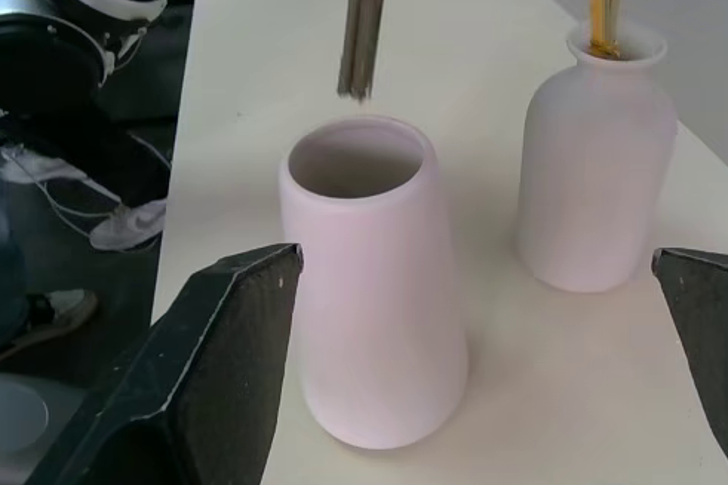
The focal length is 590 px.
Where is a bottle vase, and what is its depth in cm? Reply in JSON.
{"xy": [596, 177], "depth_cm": 28.4}
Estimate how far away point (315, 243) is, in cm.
20.8
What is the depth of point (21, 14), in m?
0.280
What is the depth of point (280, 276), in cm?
9.3
